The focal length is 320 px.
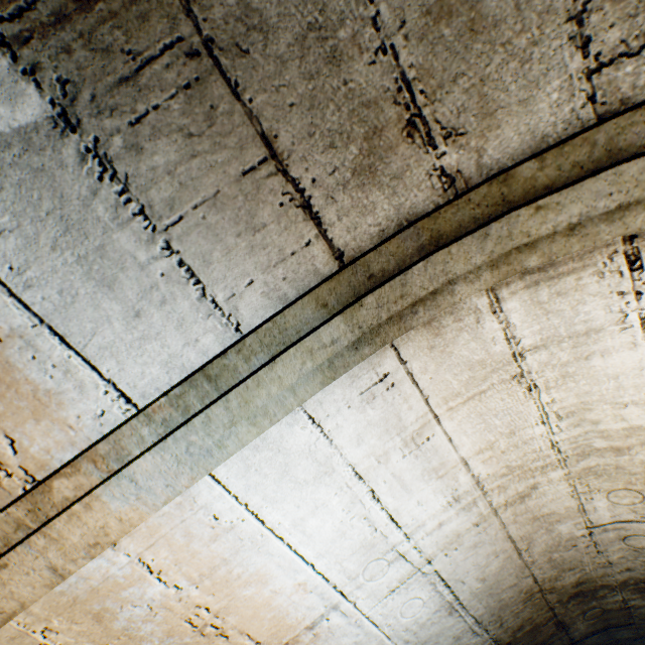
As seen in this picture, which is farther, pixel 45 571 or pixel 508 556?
pixel 508 556

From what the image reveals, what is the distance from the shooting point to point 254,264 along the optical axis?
2.73 ft

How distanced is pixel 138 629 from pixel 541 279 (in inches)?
64.4

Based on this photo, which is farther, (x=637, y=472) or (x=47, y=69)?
(x=637, y=472)

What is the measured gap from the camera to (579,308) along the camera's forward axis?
35.9 inches

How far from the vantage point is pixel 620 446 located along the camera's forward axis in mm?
1139

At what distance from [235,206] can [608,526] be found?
6.33 feet

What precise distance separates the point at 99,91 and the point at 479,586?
218 centimetres

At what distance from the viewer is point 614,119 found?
0.65 m

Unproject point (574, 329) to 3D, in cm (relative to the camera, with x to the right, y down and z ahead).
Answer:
(74, 2, 95)

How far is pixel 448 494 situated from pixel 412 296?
33.4 inches

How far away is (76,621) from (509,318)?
62.5 inches

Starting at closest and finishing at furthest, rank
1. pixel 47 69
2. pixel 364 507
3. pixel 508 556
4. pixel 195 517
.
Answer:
pixel 47 69 → pixel 195 517 → pixel 364 507 → pixel 508 556

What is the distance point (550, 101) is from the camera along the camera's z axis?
688 millimetres

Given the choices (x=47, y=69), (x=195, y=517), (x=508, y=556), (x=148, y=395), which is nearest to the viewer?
(x=47, y=69)

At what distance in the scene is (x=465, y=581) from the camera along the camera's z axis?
4.65 feet

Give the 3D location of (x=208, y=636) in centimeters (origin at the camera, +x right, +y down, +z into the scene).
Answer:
(-40, 109, 112)

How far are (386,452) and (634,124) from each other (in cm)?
104

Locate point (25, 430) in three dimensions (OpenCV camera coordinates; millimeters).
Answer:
(-733, 268, 796)

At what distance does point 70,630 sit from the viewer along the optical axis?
972mm

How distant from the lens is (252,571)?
1096 mm

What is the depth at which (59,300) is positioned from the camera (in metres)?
0.74
